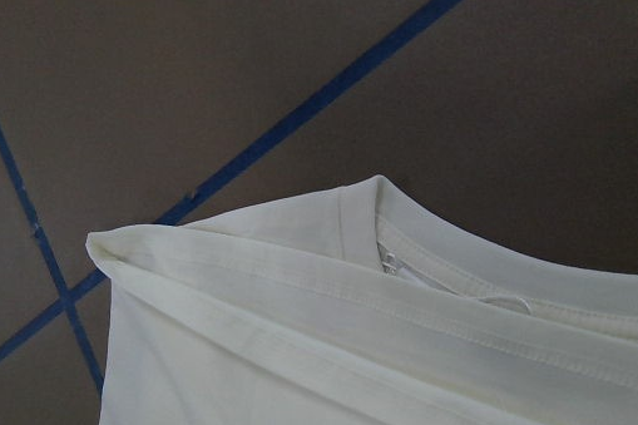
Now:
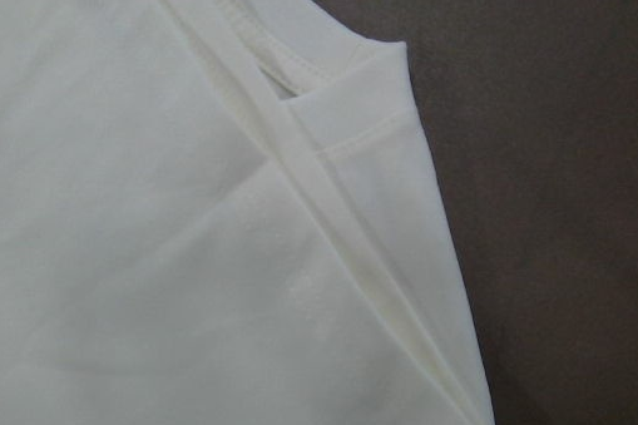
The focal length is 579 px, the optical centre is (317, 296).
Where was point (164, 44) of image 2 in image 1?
[232, 318]
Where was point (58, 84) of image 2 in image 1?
[175, 329]
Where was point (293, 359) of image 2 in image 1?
out of view
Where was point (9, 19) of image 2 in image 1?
[147, 280]
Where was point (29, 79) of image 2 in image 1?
[160, 321]
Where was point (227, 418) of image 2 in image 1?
out of view
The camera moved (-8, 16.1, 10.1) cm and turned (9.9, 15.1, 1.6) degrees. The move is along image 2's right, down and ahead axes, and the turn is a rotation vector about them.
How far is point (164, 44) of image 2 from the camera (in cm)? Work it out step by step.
Match in image 1: (232, 318)
Lens distortion: small
Without the rotation = (232, 318) rotated by (-9.9, -15.1, -1.6) degrees = (64, 431)
Parallax in y = 431 - 44 = 387 px
Pixels from centre = 431 - 296 = 135 px
Depth = (focal length * move down - pixels from centre * move ahead) / parallax = (579 * 16.1 - 135 * 10.1) / 387 = (9321.9 - 1363.5) / 387 = 7958.4 / 387 = 20.6 cm
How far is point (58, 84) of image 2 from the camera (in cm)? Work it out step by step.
Match in image 1: (175, 329)
Lens distortion: small
Without the rotation = (175, 329) rotated by (-9.9, -15.1, -1.6) degrees = (-7, 448)
Parallax in y = 448 - 84 = 364 px
Pixels from centre = 448 - 296 = 152 px
Depth = (focal length * move down - pixels from centre * move ahead) / parallax = (579 * 16.1 - 152 * 10.1) / 364 = (9321.9 - 1535.2) / 364 = 7786.7 / 364 = 21.4 cm
